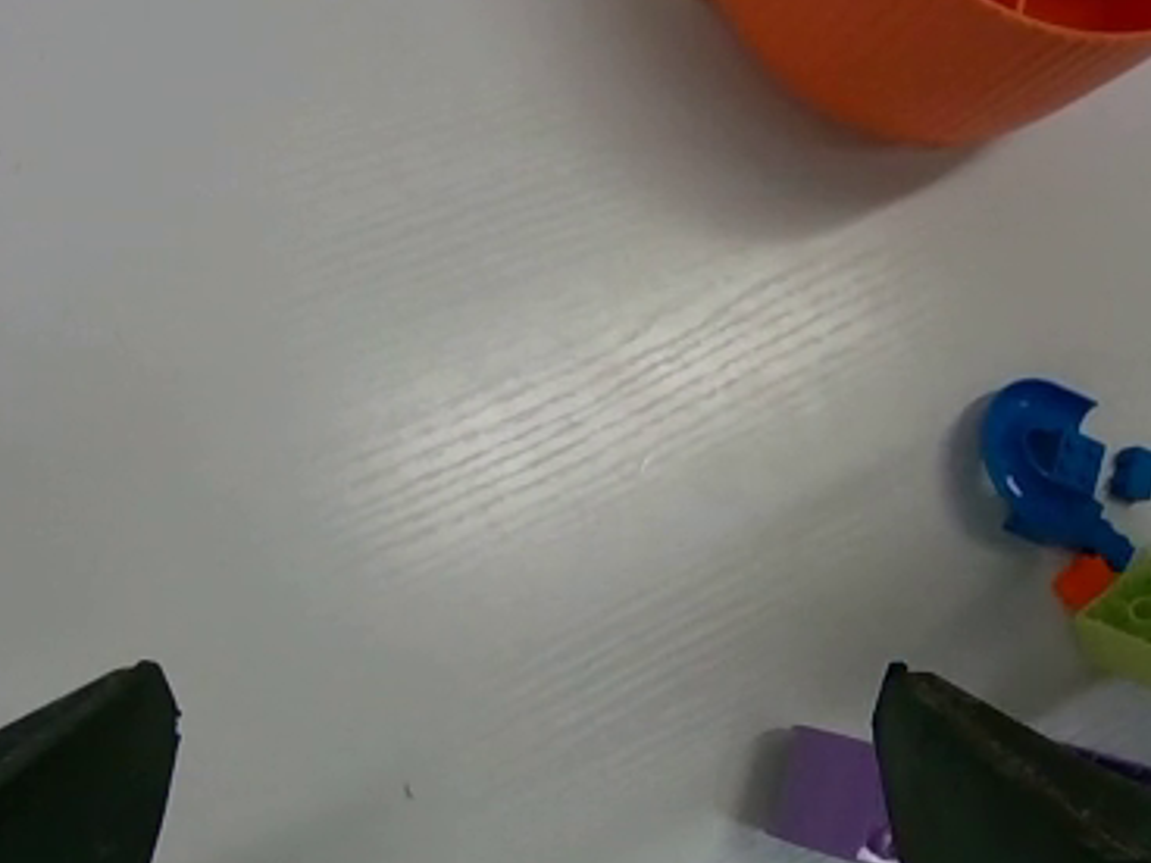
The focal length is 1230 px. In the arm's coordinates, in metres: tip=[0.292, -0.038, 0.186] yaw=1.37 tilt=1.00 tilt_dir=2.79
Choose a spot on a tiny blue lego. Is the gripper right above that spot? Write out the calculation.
Tiny blue lego: pixel (1039, 454)
Spot straight below the gripper: (388, 697)
Error right in the image ≈ 0.197 m
Error up in the image ≈ 0.072 m
Image right, in the arm's axes = (cos(yaw), sin(yaw)) = (cos(1.37), sin(1.37)) = (0.199, 0.980)
Image up, in the arm's axes = (-sin(yaw), cos(yaw)) = (-0.980, 0.199)
Move = error right · image right + error up · image up = 0.197 · (0.199, 0.980) + 0.072 · (-0.980, 0.199) = (-0.031, 0.207) m
Goal = tip + move = (0.292, -0.038) + (-0.031, 0.207) = (0.261, 0.169) m
Distance to move = √((-0.031)² + 0.207²) = 0.209 m
Lined up (within 0.02 m)? 0.209 ≥ 0.02, so no
